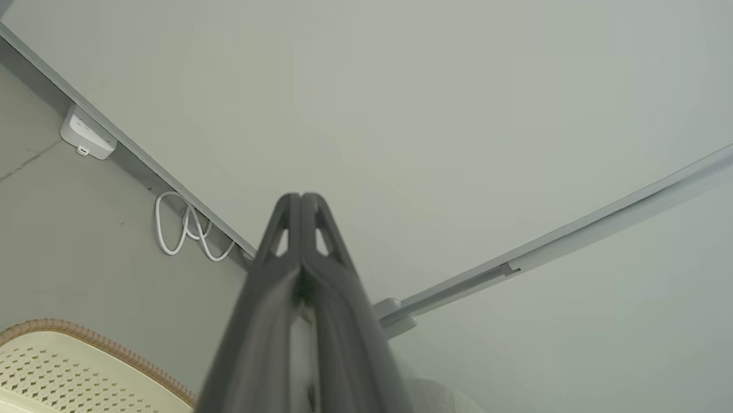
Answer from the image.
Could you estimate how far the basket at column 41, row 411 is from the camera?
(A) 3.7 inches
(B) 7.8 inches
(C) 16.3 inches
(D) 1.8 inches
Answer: C
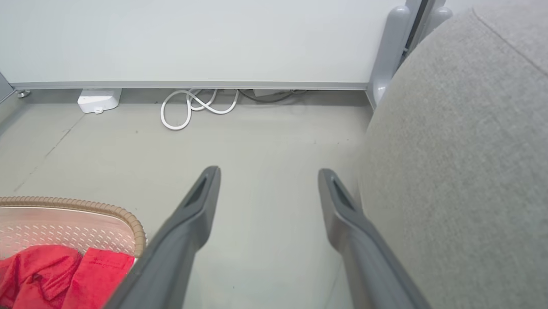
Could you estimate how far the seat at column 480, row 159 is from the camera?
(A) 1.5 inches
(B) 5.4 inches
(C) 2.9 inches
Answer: B
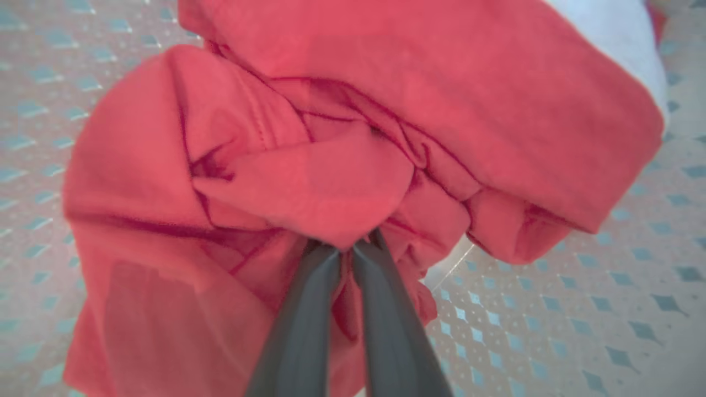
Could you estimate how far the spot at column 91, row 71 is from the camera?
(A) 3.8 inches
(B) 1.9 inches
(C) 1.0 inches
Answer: A
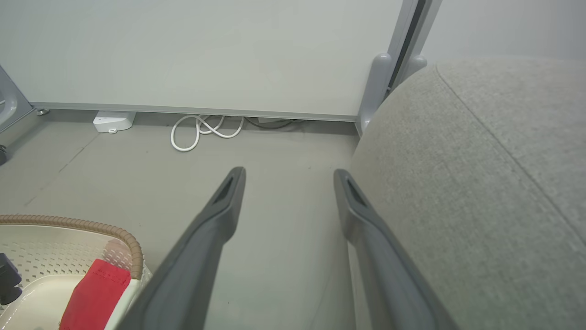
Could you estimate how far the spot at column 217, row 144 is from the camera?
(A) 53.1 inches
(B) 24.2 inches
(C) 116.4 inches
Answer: B
